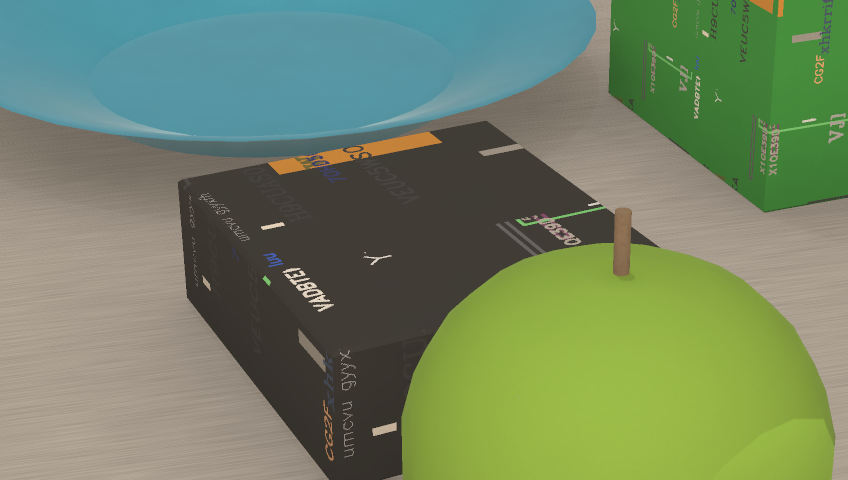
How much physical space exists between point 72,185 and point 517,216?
0.14m

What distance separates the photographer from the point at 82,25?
1.785ft

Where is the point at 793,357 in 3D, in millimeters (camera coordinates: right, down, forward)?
(55, 17, 271)

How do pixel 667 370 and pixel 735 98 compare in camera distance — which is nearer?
pixel 667 370

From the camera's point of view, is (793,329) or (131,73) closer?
(793,329)

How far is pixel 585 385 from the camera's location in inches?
10.14

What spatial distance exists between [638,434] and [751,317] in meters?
0.03

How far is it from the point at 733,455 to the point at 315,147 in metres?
0.23

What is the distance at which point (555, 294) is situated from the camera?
27.1 centimetres

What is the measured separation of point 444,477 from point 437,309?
7.0cm

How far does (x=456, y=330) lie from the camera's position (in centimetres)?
27.7

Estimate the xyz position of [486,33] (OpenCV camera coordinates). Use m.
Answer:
(0.018, -0.060, 0.533)

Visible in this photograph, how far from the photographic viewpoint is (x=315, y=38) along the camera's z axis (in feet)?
1.79

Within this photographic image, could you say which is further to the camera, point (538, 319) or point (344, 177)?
point (344, 177)

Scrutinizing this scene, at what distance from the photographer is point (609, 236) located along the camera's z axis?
36.1cm

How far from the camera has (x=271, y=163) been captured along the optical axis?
397 mm

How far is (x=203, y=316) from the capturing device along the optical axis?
0.39 m
